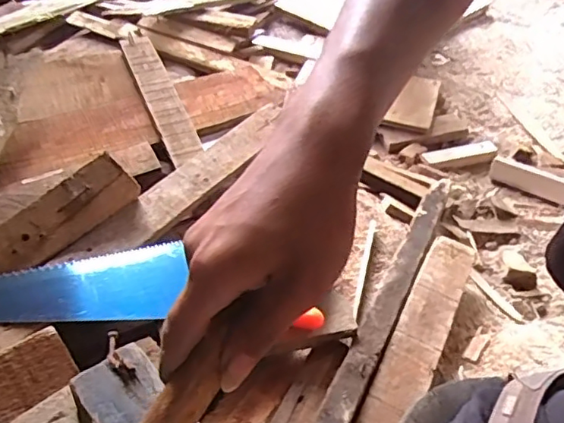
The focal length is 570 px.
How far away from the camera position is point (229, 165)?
2.203 feet

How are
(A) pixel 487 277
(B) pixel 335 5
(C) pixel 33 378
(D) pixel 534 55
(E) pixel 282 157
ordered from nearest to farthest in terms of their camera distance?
(E) pixel 282 157 < (C) pixel 33 378 < (A) pixel 487 277 < (D) pixel 534 55 < (B) pixel 335 5

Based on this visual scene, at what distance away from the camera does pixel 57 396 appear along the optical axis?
0.433 m

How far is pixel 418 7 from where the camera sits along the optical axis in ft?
1.042

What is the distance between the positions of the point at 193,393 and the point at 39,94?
631mm

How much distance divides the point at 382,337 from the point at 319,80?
11.79 inches

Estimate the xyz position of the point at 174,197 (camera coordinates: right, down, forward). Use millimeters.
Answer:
(-119, -15, 620)

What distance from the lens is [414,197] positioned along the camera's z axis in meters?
0.692

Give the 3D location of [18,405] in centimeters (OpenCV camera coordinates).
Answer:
(-20.4, 15.0, 43.0)

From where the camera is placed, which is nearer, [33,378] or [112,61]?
[33,378]

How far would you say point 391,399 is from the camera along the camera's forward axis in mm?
488

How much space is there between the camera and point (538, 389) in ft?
1.504

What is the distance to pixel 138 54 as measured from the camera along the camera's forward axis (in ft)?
2.748

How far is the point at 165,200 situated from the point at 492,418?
0.378 meters

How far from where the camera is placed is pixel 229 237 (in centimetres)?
26.4

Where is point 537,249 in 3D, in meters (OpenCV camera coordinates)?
(0.302, 0.045, 0.688)

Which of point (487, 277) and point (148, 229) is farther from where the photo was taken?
point (487, 277)

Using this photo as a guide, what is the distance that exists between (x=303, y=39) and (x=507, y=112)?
0.382 meters

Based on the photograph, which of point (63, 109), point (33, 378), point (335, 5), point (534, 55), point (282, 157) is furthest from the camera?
point (335, 5)

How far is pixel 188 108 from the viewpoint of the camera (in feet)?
2.576

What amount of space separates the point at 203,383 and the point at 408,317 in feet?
1.006

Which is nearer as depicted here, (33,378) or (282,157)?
(282,157)

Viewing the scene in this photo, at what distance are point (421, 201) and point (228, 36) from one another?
19.73 inches
